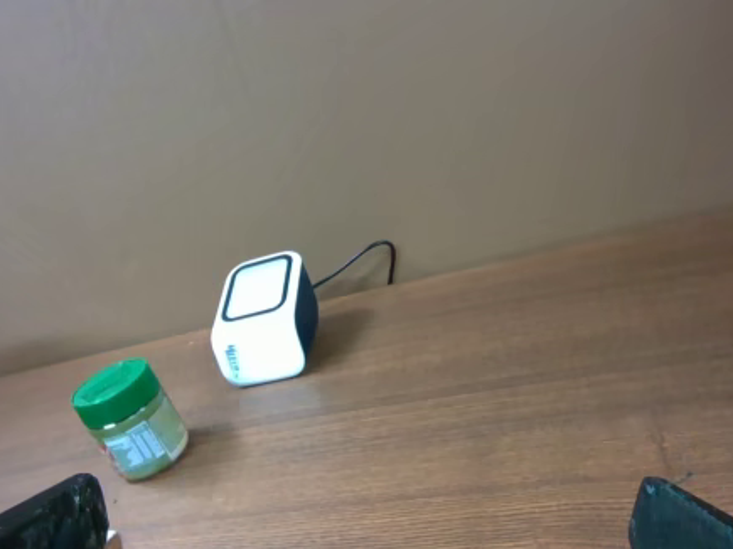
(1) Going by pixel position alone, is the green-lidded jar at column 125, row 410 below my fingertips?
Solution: No
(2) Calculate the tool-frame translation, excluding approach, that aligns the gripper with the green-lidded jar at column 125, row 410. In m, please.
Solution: Left by 0.193 meters, down by 0.184 meters
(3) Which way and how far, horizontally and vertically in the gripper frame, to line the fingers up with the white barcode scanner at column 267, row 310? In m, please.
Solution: Left by 0.100 meters, down by 0.154 meters
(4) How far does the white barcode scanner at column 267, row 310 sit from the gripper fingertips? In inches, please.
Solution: 17.3 inches
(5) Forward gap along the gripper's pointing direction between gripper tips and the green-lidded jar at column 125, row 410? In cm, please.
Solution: 28.0 centimeters
